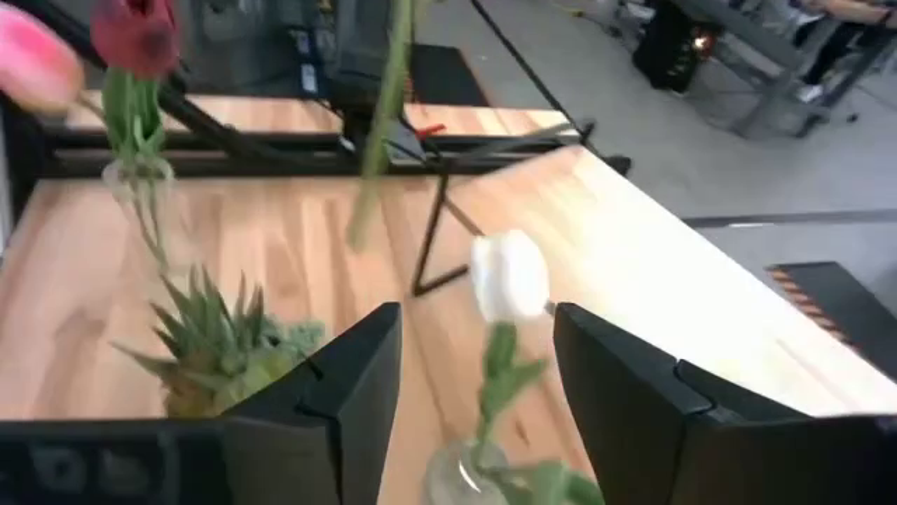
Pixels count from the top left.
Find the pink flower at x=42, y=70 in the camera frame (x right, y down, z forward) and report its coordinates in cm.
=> (-17.7, -7.7, 19.8)
